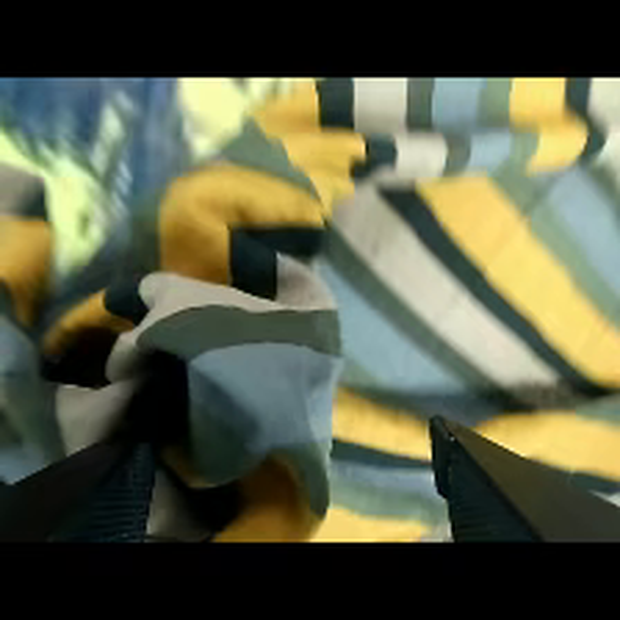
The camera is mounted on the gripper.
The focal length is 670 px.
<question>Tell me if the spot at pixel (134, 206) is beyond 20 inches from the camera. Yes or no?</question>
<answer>no</answer>
